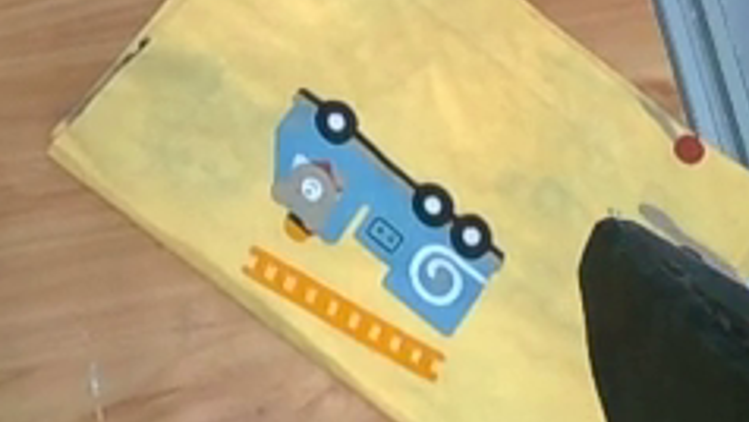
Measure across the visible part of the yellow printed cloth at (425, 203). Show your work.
Real size ~ 18.9 cm
Edge pixels: (310, 353), (558, 32)
Size in pixels = sqrt((558 - 310)**2 + (353 - 32)**2) = 406 px
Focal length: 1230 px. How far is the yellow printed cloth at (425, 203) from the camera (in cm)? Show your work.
Depth = focal length * real size / size in pixels = 1230 * 18.9 / 406 = 57.3 cm
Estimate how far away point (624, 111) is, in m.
0.563
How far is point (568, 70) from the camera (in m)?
0.565
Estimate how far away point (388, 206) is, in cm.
53.2
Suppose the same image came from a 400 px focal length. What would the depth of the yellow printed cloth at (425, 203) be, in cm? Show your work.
Depth = focal length * real size / size in pixels = 400 * 18.9 / 406 = 18.6 cm
